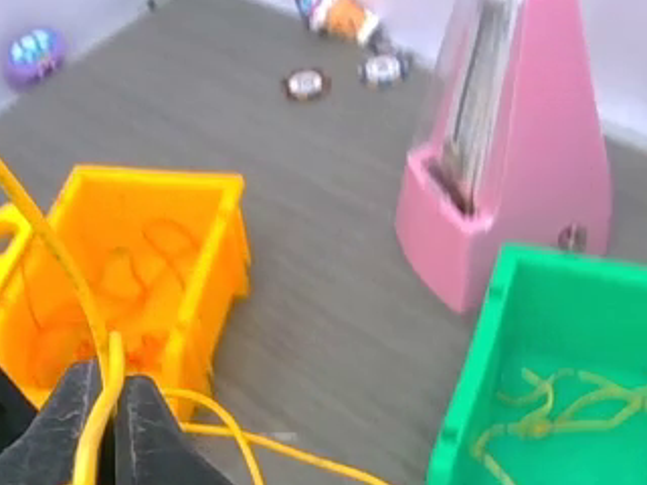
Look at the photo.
Query: Farther one, point (579,33) or point (83,431)? Answer in a sentence.
Result: The farther one is point (579,33).
Query: What's the camera's distance to point (106,31)? A rough figure will do. Tell me briefly.
Result: 91 cm or so.
Query: Along the viewing direction, how far away is point (595,364)? A rough figure will do. Answer in a sentence.
Result: Point (595,364) sits about 53 cm away.
Query: Looking at this photo, what's the depth of point (627,7)? A rough figure will do. Answer in a sentence.
Result: I'd say 64 cm.
Query: Tell me which of point (15,162) and point (532,148) sits nearer to the lens. Tell me briefly.
Result: Looks like point (532,148).
